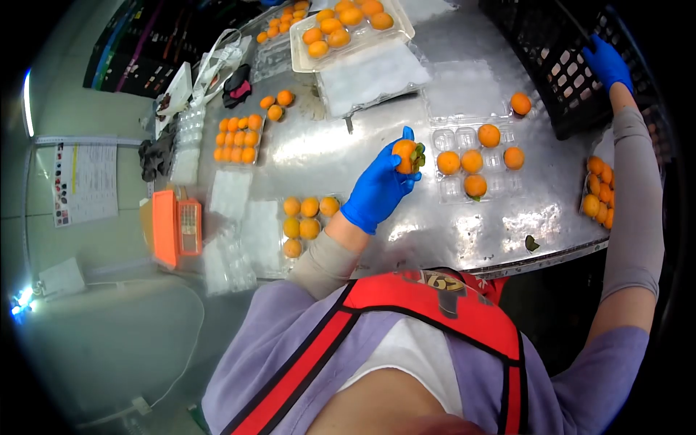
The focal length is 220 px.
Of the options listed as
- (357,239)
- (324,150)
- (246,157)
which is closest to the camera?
(357,239)

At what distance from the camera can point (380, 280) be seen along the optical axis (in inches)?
10.26

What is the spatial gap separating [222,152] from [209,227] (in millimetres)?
274

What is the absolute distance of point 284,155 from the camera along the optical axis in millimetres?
593

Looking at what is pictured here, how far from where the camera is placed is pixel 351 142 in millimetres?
525

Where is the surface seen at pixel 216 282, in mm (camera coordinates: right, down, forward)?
(-435, 242, 681)

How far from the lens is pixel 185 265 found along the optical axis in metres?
0.855

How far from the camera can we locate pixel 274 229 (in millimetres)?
606

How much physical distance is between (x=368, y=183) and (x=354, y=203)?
0.038 meters

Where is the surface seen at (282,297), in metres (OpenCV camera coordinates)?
(-0.078, 0.114, 0.286)

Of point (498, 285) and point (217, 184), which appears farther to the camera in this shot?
point (217, 184)

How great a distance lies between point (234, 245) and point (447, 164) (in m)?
0.613

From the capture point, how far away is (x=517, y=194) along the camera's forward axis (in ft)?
1.242

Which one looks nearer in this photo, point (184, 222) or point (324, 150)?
point (324, 150)

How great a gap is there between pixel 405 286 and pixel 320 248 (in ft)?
0.520

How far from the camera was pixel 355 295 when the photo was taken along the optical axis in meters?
0.236

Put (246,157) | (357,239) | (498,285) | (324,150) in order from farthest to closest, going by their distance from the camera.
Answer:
1. (246,157)
2. (324,150)
3. (498,285)
4. (357,239)

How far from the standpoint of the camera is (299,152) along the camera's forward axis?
0.574 metres

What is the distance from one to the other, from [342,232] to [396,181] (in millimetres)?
120

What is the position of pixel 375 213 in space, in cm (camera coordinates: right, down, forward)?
(5.5, -0.1, 33.5)

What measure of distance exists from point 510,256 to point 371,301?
39.4 centimetres

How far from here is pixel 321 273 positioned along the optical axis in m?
0.349

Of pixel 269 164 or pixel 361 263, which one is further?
pixel 269 164
